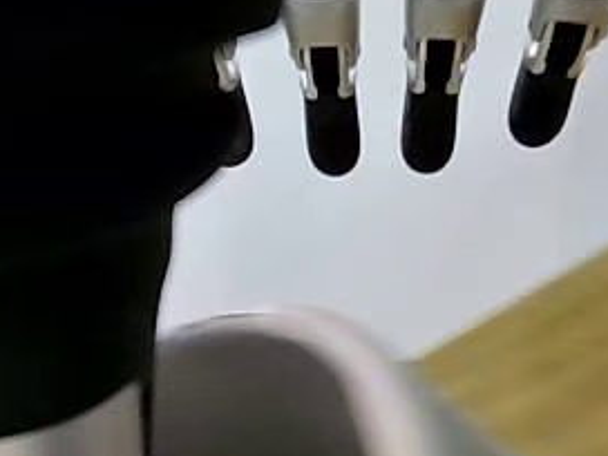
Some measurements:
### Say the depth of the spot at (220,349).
Roughly 12.2cm from the viewpoint.

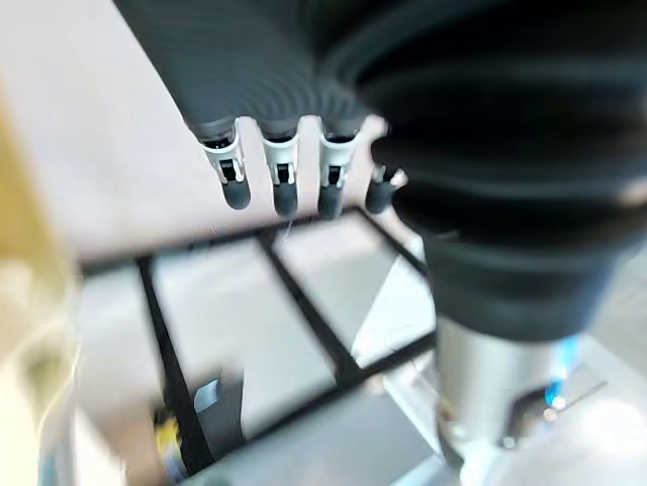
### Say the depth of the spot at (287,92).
Roughly 6.4cm from the viewpoint.

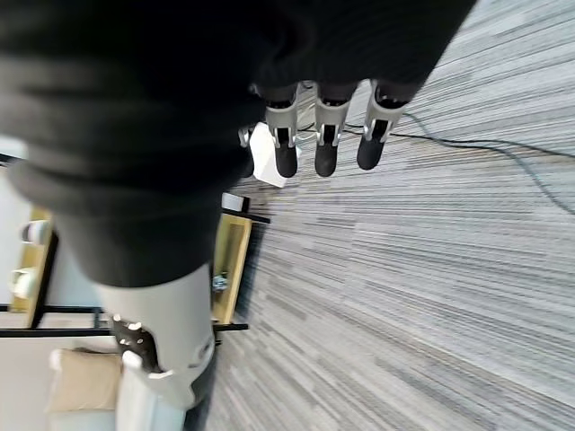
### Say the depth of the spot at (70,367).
Roughly 149.8cm from the viewpoint.

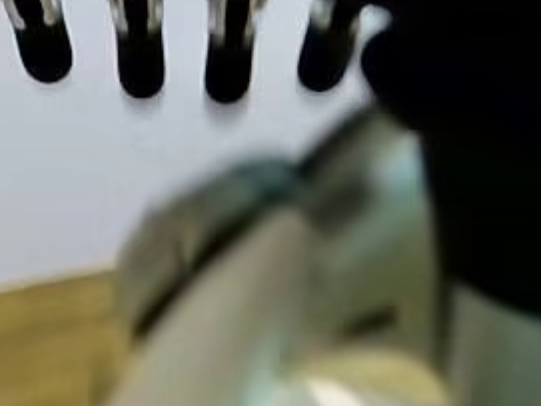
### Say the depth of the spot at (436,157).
Roughly 5.9cm from the viewpoint.

